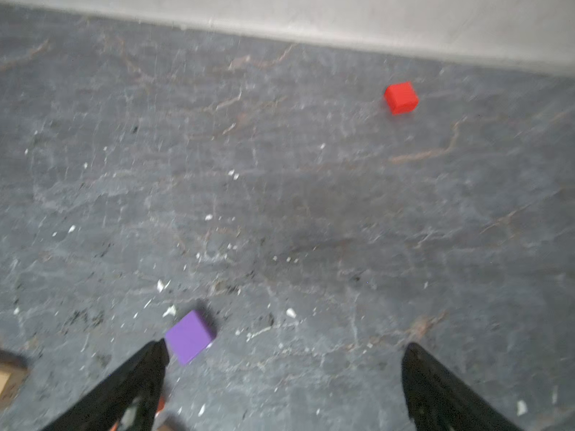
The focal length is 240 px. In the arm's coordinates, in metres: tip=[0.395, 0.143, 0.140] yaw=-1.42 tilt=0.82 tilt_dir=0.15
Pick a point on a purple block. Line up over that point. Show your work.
Purple block: at (189, 336)
Where the gripper would land: (282, 328)
Gap right in the image ≈ -0.078 m
Gap up in the image ≈ -0.004 m
Image right, in the arm's axes = (cos(yaw), sin(yaw)) = (cos(-1.42), sin(-1.42)) = (0.150, -0.989)
Image up, in the arm's axes = (-sin(yaw), cos(yaw)) = (0.989, 0.150)
Move = gap right × image right + gap up × image up = -0.078 × (0.150, -0.989) + (-0.004) × (0.989, 0.150) = (-0.016, 0.077) m
Goal = tip + move = (0.395, 0.143) + (-0.016, 0.077) = (0.379, 0.220) m
Length of the move = √((-0.016)² + 0.077²) = 0.079 m
Lined up before moving (within 0.02 m)? 0.079 ≥ 0.02, so no
